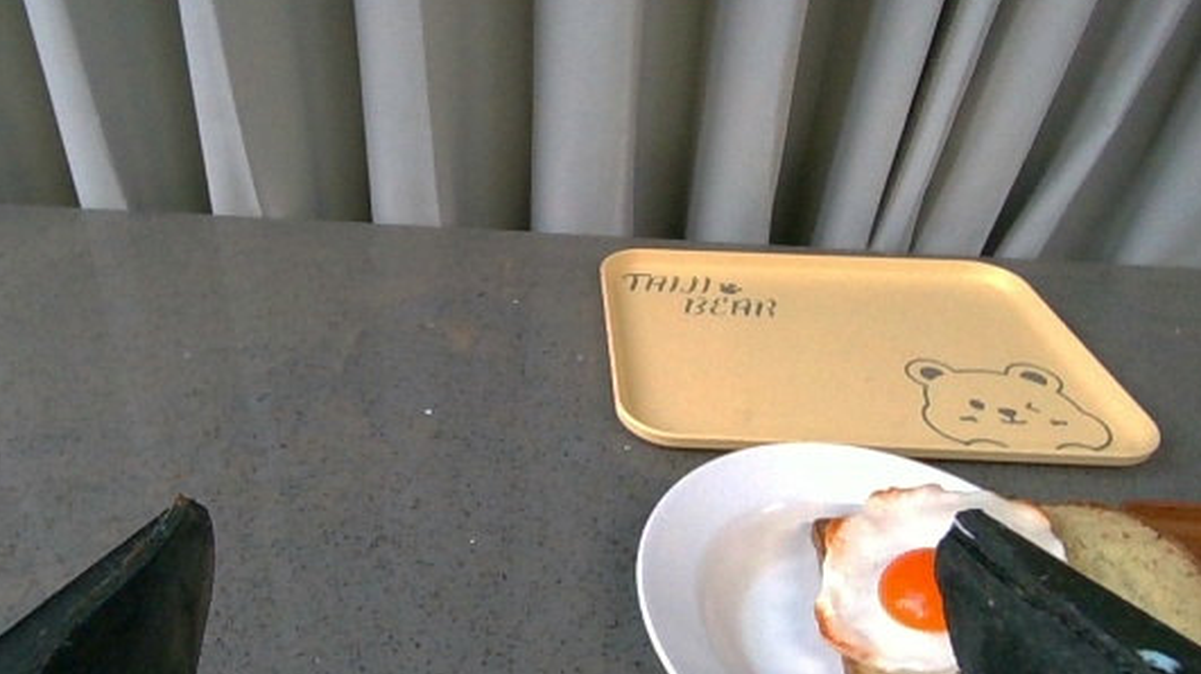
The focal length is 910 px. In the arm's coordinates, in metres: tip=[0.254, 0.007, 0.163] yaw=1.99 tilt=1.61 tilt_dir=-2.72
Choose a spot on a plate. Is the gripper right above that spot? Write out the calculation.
Plate: pixel (740, 580)
Going straight down, the gripper lands: below the picture
Offset right in the picture ~ 0.114 m
Offset up in the picture ~ 0.233 m
Picture right, in the arm's axes = (cos(yaw), sin(yaw)) = (cos(1.99), sin(1.99)) = (-0.407, 0.913)
Picture up, in the arm's axes = (-sin(yaw), cos(yaw)) = (-0.913, -0.407)
Move = offset right * picture right + offset up * picture up = 0.114 * (-0.407, 0.913) + 0.233 * (-0.913, -0.407) = (-0.259, 0.009) m
Target = tip + move = (0.254, 0.007) + (-0.259, 0.009) = (-0.005, 0.016) m
Length of the move = sqrt((-0.259)**2 + 0.009**2) = 0.259 m
Lined up (within 0.02 m)? 0.259 >= 0.02, so no
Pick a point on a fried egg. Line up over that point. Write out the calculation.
Fried egg: pixel (908, 580)
Going straight down, the gripper lands: below the picture
Offset right in the picture ~ 0.169 m
Offset up in the picture ~ 0.200 m
Picture right, in the arm's axes = (cos(yaw), sin(yaw)) = (cos(1.99), sin(1.99)) = (-0.407, 0.913)
Picture up, in the arm's axes = (-sin(yaw), cos(yaw)) = (-0.913, -0.407)
Move = offset right * picture right + offset up * picture up = 0.169 * (-0.407, 0.913) + 0.200 * (-0.913, -0.407) = (-0.251, 0.073) m
Target = tip + move = (0.254, 0.007) + (-0.251, 0.073) = (0.003, 0.080) m
Length of the move = sqrt((-0.251)**2 + 0.073**2) = 0.261 m
Lined up before the move (within 0.02 m)? 0.261 >= 0.02, so no
